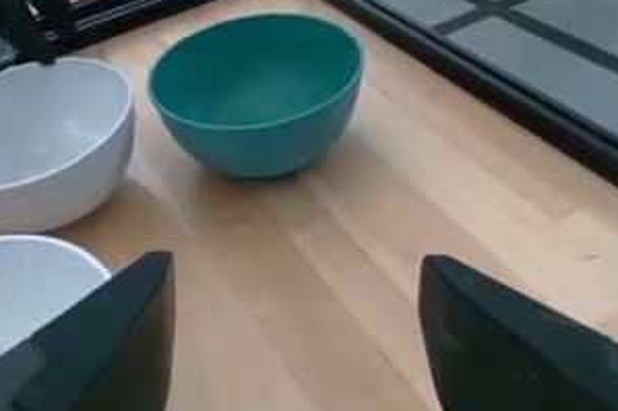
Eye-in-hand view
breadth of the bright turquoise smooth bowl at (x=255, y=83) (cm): 14.4
